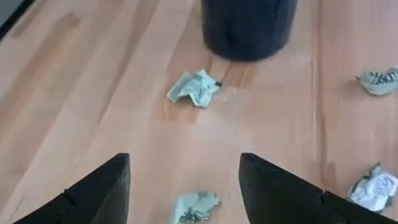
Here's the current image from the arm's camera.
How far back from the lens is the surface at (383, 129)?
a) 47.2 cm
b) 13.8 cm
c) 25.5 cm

c)

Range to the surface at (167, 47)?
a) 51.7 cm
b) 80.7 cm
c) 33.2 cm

c)

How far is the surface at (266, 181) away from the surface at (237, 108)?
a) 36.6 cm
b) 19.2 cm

b)

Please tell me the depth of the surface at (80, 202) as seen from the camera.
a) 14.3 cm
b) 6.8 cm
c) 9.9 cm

b)

